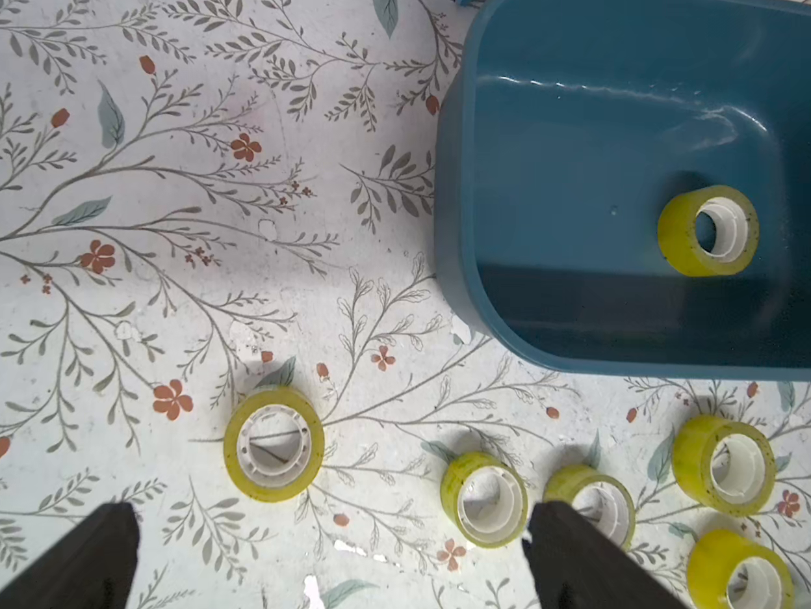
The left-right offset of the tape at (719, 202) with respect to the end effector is 21.7 cm to the right.
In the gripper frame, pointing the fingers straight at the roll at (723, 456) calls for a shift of 22.2 cm to the right and 11.4 cm down.
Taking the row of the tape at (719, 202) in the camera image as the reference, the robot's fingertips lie below it.
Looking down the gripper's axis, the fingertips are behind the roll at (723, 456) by 12.1 cm.
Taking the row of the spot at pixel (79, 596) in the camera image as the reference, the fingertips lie above it.
